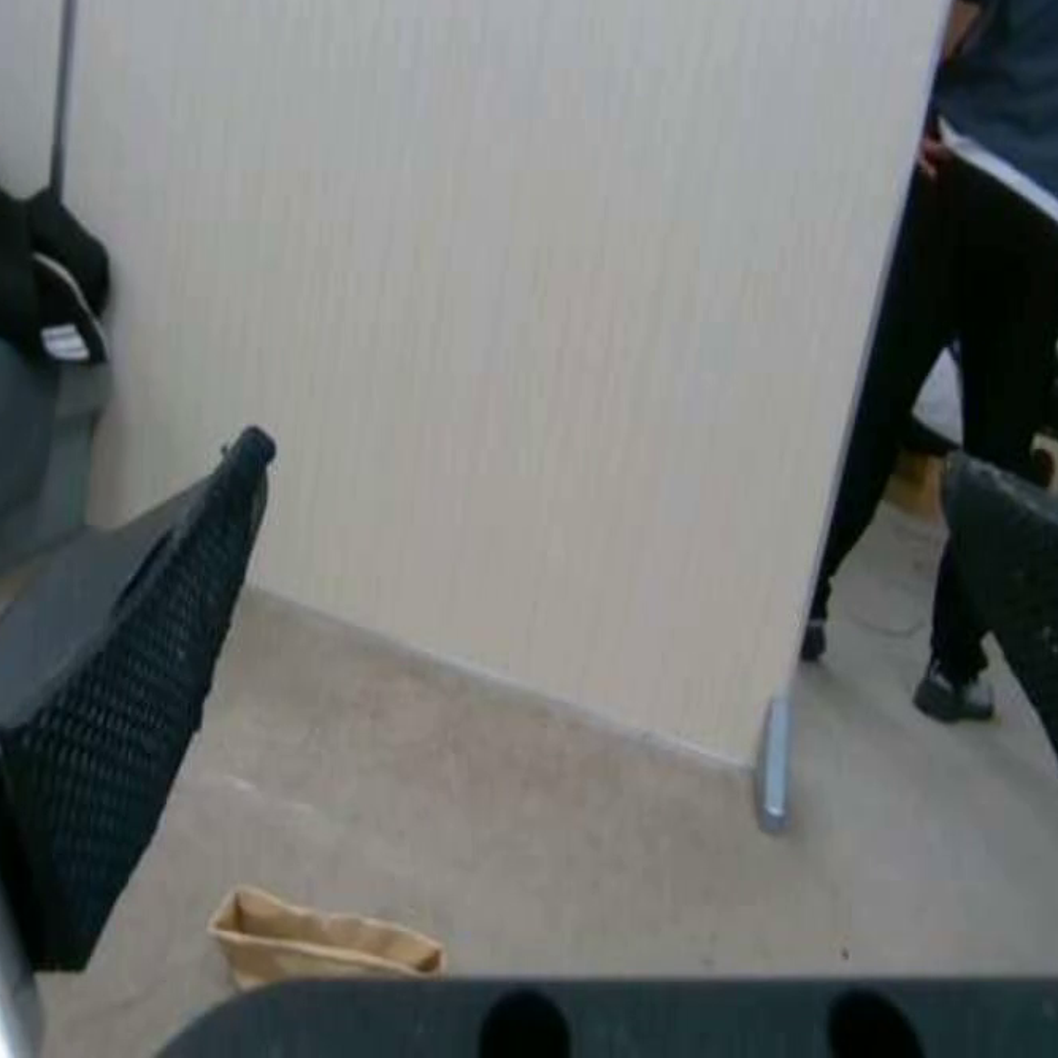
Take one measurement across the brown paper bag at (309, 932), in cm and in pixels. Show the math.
Real span ≈ 15.9 cm
Edges: (215, 940), (402, 926)
Span in the image = √((402 - 215)² + (940 - 926)²) = 188 px
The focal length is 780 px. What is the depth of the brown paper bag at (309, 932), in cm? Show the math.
Depth = focal length × real span / span in the image = 780 × 15.9 / 188 = 66.0 cm
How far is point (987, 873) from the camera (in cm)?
123.3
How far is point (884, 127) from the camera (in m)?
1.132
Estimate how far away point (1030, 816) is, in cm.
145.4
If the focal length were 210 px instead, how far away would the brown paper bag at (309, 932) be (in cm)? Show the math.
Depth = focal length × real span / span in the image = 210 × 15.9 / 188 = 17.8 cm
